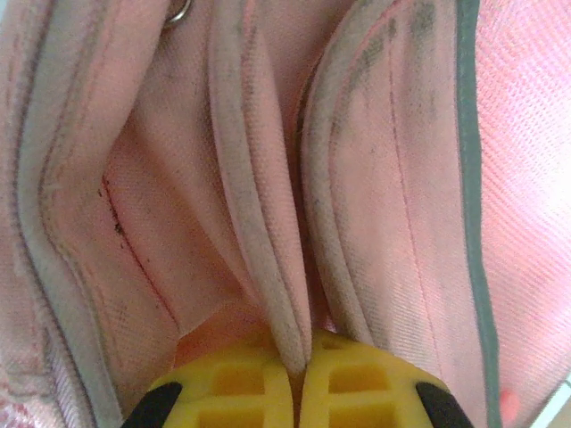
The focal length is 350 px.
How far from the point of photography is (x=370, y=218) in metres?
0.087

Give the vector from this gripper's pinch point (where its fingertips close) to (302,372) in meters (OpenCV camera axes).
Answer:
(0.002, -0.004, -0.026)

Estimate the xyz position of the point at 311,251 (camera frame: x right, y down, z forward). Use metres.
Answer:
(0.007, 0.008, 0.085)

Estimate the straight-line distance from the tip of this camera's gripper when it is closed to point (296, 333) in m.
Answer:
0.024

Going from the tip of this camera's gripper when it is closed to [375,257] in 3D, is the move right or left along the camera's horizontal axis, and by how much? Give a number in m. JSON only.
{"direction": "right", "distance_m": 0.021}

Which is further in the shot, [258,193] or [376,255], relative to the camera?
[376,255]

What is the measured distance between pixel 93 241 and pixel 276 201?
0.038 metres

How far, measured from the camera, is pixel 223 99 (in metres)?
0.065

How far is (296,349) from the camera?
0.074m

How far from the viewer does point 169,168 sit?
2.96 inches

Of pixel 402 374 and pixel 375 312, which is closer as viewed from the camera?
pixel 402 374

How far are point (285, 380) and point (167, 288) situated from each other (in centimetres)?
3.5

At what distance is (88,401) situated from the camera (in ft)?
0.221

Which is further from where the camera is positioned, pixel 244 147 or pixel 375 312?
pixel 375 312

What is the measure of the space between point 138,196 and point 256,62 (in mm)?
38

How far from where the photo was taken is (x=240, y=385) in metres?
0.069

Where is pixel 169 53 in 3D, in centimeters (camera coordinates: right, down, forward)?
(-2.3, -3.2, 7.0)

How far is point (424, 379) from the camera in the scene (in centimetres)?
6.5

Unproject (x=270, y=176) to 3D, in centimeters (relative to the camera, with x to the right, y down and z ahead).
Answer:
(-0.2, -0.7, 6.7)

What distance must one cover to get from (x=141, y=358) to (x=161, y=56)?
0.062 m

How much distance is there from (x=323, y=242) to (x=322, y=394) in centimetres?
3.2

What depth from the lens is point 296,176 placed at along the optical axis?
0.269 ft

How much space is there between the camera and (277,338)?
0.238 feet
